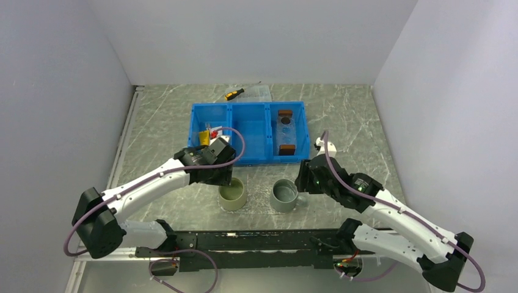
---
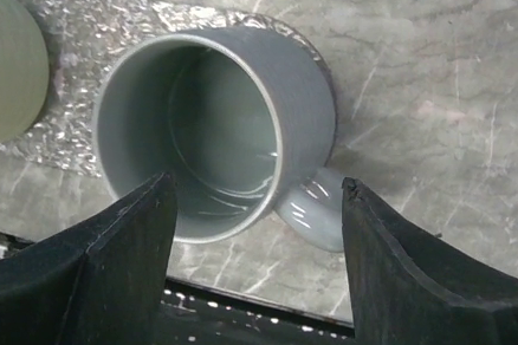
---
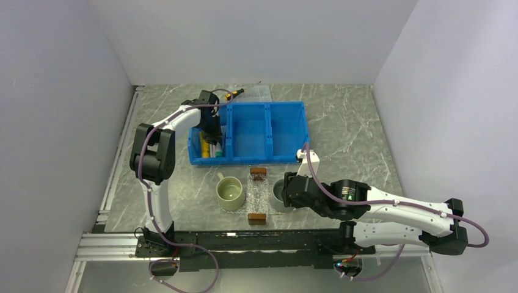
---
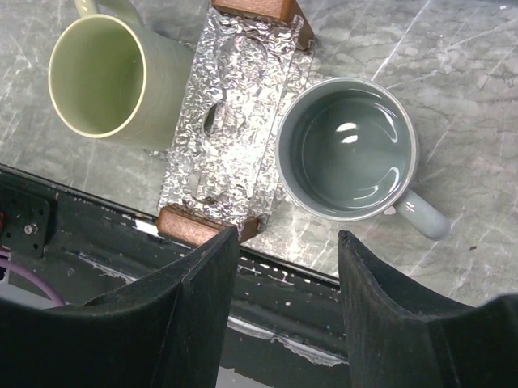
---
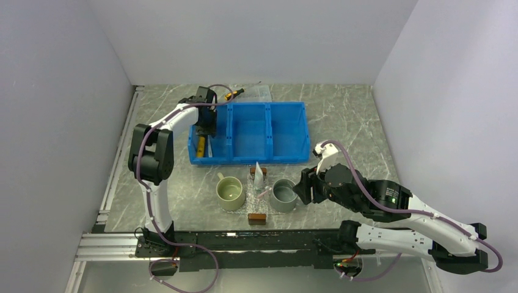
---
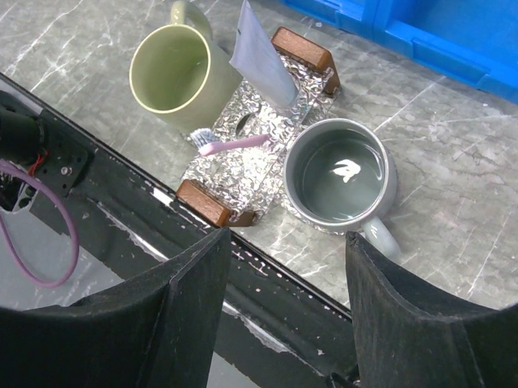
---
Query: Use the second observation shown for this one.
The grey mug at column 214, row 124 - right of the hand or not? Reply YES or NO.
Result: NO
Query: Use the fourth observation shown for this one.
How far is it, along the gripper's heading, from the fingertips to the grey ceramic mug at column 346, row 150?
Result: approx. 5.4 inches
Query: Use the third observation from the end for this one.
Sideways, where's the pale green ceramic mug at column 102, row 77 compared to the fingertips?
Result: left by 6.8 inches
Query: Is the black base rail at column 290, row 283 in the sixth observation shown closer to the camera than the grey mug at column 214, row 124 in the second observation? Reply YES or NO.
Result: NO
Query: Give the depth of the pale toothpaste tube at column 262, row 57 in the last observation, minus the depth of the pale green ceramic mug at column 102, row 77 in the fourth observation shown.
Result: -2.0 inches
